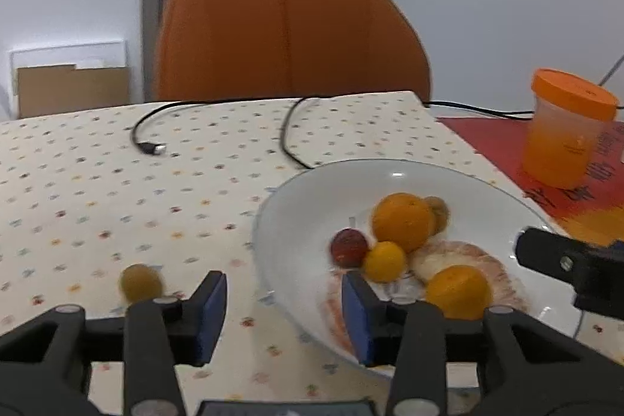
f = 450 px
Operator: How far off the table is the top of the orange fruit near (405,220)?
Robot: ~4.3cm
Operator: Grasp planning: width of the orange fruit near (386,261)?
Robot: ~2.7cm
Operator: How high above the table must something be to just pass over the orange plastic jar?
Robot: ~10.3cm
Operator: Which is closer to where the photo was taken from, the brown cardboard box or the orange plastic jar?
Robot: the orange plastic jar
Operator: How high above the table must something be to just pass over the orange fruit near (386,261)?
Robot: ~2.9cm
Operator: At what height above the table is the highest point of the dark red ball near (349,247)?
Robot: ~2.6cm
